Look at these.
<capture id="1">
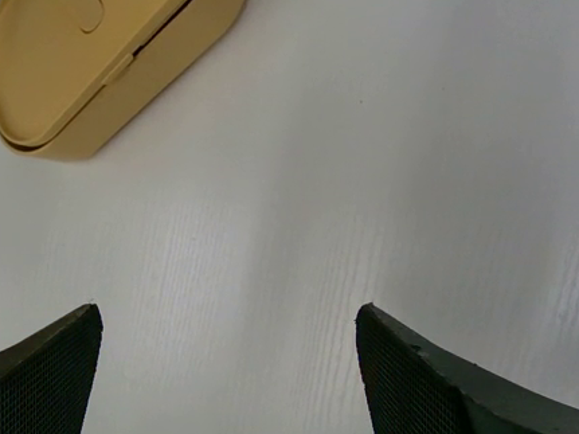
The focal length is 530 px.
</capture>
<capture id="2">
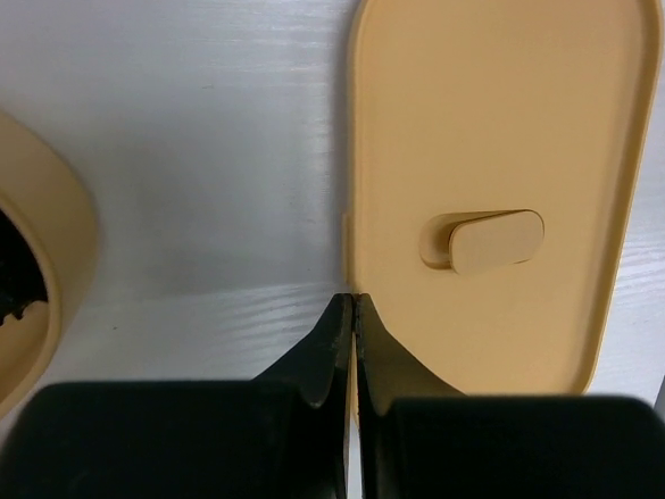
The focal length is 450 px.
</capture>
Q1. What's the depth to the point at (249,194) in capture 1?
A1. around 29.7 centimeters

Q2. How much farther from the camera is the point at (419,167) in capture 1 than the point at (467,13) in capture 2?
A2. 13.1 centimeters

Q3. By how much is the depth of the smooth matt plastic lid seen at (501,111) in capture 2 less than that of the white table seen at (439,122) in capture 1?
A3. 11.8 centimeters

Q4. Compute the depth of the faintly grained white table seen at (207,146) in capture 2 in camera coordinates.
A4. around 13.3 centimeters

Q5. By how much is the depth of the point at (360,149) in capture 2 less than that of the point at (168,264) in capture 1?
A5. 17.9 centimeters

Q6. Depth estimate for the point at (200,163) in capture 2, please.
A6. around 13.4 centimeters

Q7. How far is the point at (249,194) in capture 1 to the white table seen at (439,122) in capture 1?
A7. around 10.6 centimeters

